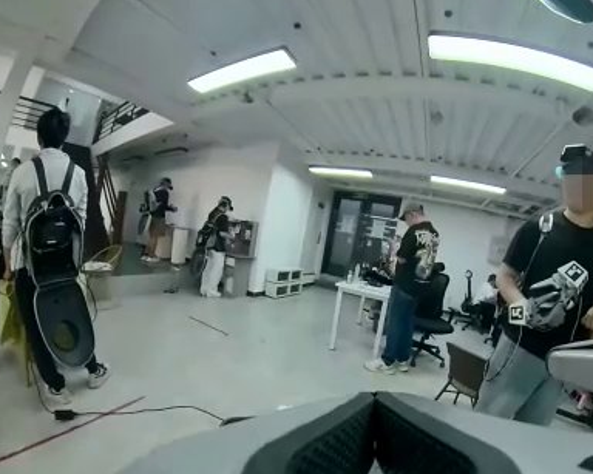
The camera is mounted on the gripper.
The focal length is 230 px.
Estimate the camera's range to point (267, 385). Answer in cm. From the lens, point (267, 385) is about 168.2 centimeters away.
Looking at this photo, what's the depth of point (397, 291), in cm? Relative to the camera, point (397, 291) sits at a depth of 193.2 centimeters.
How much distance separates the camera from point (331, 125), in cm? Point (331, 125) has a depth from the camera of 349.5 centimeters.
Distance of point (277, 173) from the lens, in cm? The distance from the camera to point (277, 173) is 442.8 centimeters.
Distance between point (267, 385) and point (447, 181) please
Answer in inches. Measured point to point, point (267, 385) and point (447, 181) are 147.2 inches apart.
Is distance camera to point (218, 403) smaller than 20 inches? Nope.
